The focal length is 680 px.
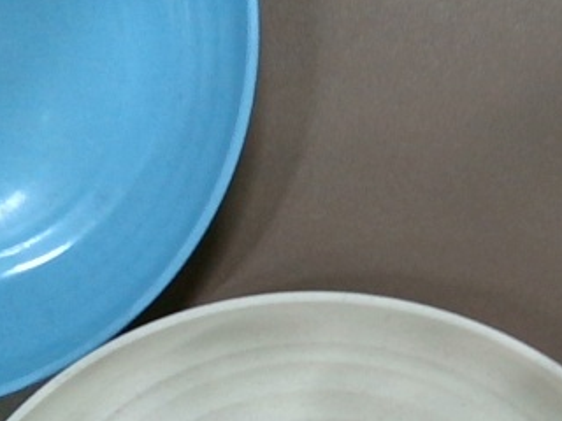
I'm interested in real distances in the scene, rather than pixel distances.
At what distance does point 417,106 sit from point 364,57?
21 mm

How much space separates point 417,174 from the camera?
0.653ft

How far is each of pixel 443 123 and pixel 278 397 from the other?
9.3 cm

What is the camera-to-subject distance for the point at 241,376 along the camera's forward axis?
0.186 meters

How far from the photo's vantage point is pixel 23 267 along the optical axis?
0.201 m

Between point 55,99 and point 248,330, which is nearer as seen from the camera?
point 248,330

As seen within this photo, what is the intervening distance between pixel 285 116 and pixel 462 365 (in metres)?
0.088

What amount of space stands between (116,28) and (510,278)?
13.3cm

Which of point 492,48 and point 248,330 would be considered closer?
point 248,330

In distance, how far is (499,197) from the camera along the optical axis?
0.198m

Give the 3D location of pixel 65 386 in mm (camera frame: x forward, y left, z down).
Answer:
(174, 54, 45)

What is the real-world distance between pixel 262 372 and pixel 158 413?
0.100ft

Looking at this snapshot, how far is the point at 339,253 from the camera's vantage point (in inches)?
7.85

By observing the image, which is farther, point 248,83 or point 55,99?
point 55,99

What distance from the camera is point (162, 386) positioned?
18.4 centimetres

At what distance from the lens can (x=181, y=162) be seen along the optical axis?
0.192 m

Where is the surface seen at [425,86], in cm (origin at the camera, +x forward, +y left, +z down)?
(20.3, -4.3, -3.6)

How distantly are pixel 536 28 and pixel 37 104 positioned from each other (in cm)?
14.5

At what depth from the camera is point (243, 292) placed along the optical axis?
20.2 centimetres

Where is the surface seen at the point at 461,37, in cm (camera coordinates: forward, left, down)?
(20.2, -5.3, -5.1)

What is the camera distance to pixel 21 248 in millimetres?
202
